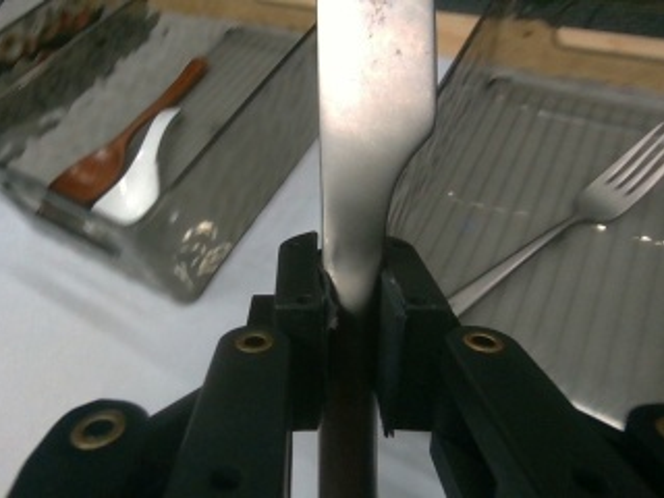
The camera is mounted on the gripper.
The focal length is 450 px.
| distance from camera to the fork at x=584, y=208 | 10.3 in |
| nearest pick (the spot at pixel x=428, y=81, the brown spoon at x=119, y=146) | The spot at pixel x=428, y=81 |
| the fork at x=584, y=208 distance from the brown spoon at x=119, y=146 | 11.8 in |
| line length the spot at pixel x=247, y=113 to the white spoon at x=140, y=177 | 4.2 in |
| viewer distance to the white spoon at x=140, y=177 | 11.5 in |
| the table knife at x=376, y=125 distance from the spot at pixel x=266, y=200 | 8.1 in |
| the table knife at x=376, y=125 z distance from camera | 3.3 in |
